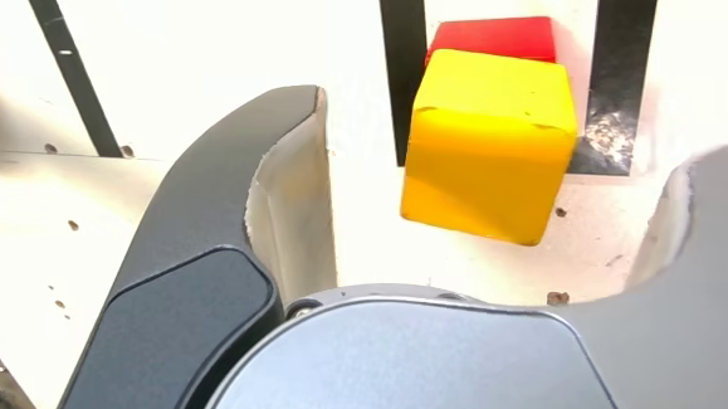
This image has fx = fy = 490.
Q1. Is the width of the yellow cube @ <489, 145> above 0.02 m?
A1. yes

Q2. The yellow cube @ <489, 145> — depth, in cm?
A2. approximately 12.4 cm

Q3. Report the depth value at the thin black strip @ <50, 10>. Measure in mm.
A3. approximately 259 mm

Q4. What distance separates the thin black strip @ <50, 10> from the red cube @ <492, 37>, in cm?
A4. approximately 22.4 cm

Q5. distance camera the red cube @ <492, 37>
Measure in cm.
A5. approximately 17.3 cm

